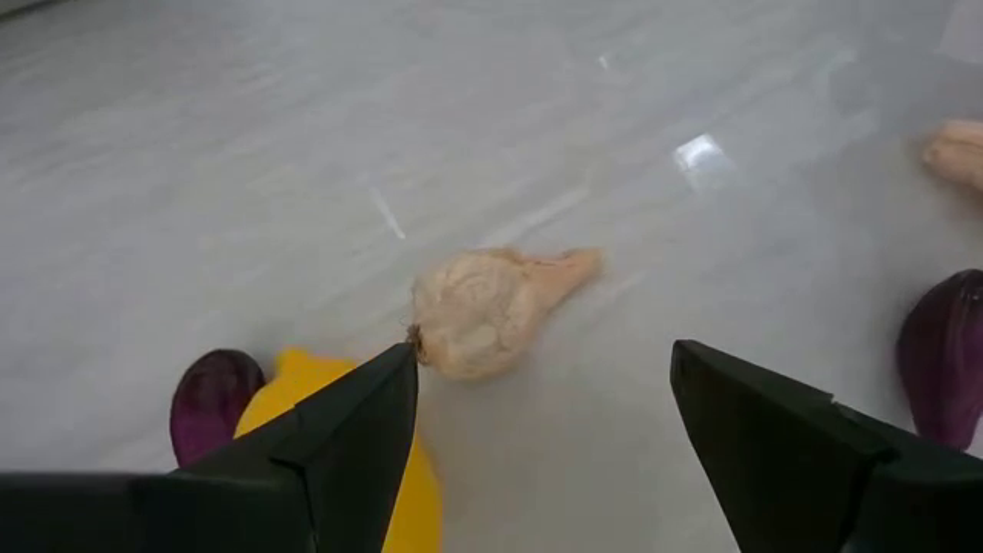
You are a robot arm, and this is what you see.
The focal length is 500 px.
### How far forward is the yellow fruit seen at [412, 504], measured from the fingertips along where the gripper points (centimetres)?
1.0 cm

### left or right to line up w/ the yellow fruit seen at [412, 504]?
A. right
B. left
B. left

### Please say distance from gripper finger tip until the beige garlic bulb seen at [489, 309].
A. 2.1 cm
B. 3.9 cm
B. 3.9 cm

